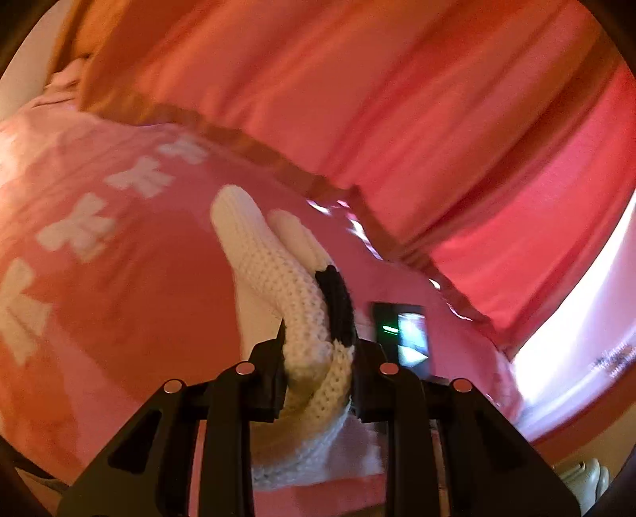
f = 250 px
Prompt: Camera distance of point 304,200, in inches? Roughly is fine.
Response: 22in

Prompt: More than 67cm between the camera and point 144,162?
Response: No

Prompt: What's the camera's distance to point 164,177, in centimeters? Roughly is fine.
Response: 32cm

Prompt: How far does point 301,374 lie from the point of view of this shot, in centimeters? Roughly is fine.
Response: 8cm

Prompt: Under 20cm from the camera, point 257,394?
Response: Yes

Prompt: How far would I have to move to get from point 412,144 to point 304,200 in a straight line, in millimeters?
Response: 283mm

